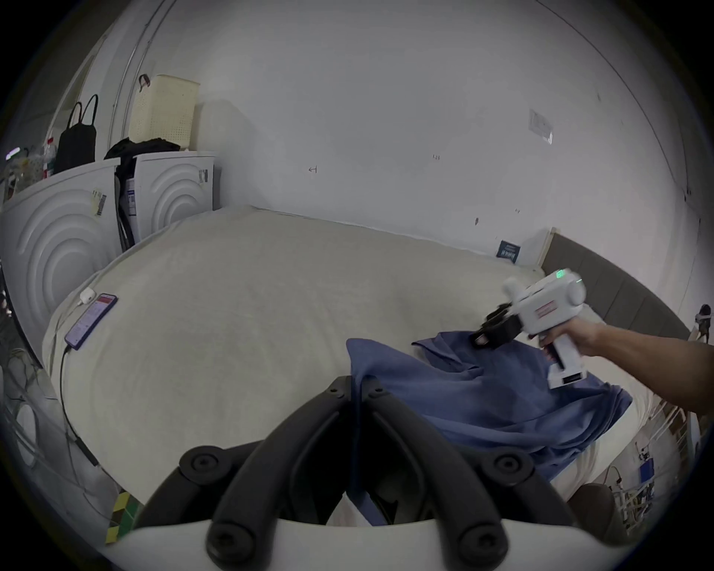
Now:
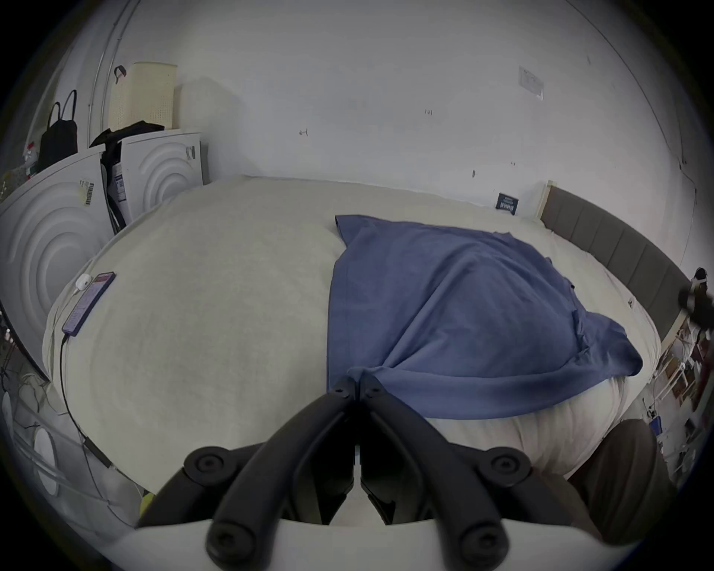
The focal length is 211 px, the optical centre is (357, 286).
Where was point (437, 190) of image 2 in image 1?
[439, 237]
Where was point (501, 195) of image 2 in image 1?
[503, 243]
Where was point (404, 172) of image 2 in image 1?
[407, 217]
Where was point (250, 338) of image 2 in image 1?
[227, 394]
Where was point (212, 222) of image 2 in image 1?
[211, 262]
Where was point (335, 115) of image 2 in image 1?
[345, 155]
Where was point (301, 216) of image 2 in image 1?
[294, 267]
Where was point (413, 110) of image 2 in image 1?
[421, 154]
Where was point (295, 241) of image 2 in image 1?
[281, 298]
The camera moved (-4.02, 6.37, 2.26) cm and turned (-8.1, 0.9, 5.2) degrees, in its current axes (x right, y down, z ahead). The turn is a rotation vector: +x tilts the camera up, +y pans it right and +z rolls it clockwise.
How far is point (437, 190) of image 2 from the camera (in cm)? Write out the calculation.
Same point in image 1: (439, 237)
Lens distortion: too large to triangulate
Estimated depth ≈ 109.6 cm
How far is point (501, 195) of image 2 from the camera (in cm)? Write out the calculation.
Same point in image 1: (503, 243)
Lens distortion: too large to triangulate
Estimated depth ≈ 107.6 cm
